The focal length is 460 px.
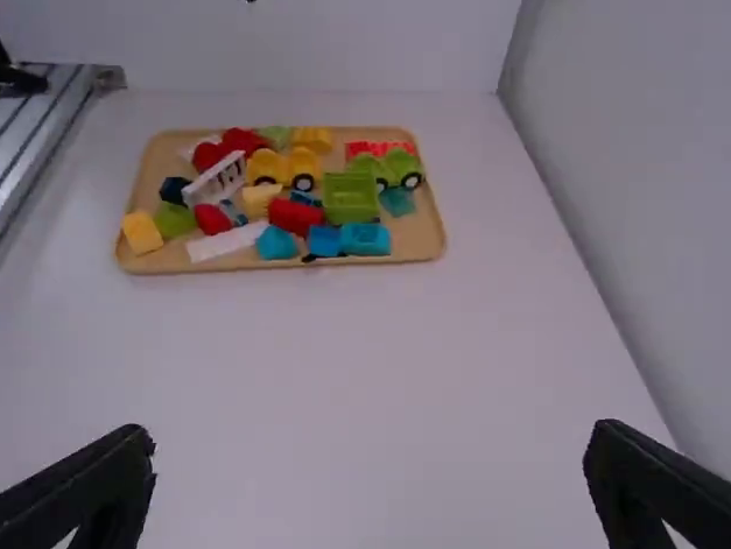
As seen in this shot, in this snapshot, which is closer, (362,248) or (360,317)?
(360,317)

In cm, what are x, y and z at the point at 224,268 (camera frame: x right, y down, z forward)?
(-15.6, -0.6, 50.6)

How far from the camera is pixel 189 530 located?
343 mm

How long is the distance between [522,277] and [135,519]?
50.1 centimetres

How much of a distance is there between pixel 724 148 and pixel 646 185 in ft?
0.308

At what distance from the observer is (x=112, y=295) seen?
0.478 meters

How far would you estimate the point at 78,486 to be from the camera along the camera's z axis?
0.071m

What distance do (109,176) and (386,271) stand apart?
39.0cm

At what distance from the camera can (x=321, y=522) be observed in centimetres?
35.2

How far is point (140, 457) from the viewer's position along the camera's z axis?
90mm

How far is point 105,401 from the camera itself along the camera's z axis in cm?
40.4

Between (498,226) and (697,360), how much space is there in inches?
10.23

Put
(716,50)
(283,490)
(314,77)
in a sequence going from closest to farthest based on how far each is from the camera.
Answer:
(283,490)
(716,50)
(314,77)

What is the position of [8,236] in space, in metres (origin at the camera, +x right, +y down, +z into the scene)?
(-0.406, -0.044, 0.519)

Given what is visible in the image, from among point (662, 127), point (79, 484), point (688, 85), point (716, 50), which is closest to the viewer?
point (79, 484)

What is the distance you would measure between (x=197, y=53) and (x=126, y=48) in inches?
4.15

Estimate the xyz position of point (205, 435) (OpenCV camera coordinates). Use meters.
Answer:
(-0.137, 0.138, 0.390)

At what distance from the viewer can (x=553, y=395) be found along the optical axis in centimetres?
43.6

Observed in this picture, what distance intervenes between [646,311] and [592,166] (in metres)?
0.198

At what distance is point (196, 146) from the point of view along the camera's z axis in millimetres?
632

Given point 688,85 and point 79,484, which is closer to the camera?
point 79,484

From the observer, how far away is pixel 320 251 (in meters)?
0.505

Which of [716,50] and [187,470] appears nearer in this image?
[187,470]
